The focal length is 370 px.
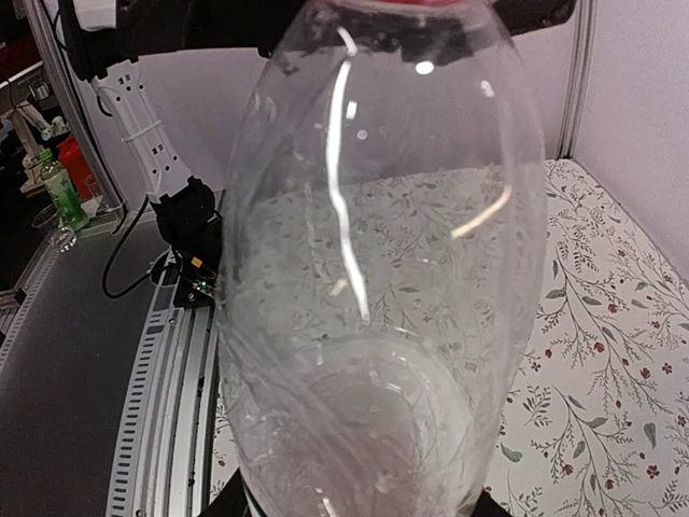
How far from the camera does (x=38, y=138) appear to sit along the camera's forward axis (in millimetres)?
888

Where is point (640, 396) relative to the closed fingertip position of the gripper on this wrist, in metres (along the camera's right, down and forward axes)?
(0.347, 0.114, 0.221)

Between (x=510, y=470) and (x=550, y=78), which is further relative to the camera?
(x=550, y=78)

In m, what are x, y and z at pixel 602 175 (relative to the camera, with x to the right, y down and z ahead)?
(0.534, -0.169, 0.624)

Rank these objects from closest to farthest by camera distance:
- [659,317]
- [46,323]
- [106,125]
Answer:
[659,317] → [46,323] → [106,125]

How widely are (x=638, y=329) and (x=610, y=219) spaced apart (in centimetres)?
24.4

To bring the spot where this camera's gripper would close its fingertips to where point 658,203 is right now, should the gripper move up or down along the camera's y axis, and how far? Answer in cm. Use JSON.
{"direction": "up", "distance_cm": 14.6}

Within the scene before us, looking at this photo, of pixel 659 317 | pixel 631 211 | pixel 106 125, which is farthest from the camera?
pixel 106 125

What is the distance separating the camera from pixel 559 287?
1.485 ft

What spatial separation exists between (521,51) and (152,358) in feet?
2.72

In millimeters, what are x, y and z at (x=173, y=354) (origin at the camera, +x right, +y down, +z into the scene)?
(-231, 133, 447)

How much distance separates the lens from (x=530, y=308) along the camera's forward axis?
0.43 meters

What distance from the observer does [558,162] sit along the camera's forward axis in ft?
2.25

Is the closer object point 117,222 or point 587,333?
point 587,333

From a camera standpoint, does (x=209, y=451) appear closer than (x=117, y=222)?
Yes

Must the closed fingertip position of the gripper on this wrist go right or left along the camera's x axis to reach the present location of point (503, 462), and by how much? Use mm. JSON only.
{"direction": "right", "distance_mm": 156}

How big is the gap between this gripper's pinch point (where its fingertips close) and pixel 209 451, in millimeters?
338

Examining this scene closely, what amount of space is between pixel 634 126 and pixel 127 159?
0.99 meters

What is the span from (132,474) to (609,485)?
0.52 m

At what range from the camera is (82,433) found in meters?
0.36

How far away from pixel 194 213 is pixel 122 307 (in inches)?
8.49

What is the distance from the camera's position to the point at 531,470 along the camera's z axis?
0.29 metres

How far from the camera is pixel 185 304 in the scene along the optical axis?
1.648 ft

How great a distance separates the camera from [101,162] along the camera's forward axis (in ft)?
2.08

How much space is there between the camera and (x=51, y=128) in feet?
2.87

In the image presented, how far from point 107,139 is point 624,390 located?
3.102 feet

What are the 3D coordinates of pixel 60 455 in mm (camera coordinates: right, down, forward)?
(-378, 264, 335)
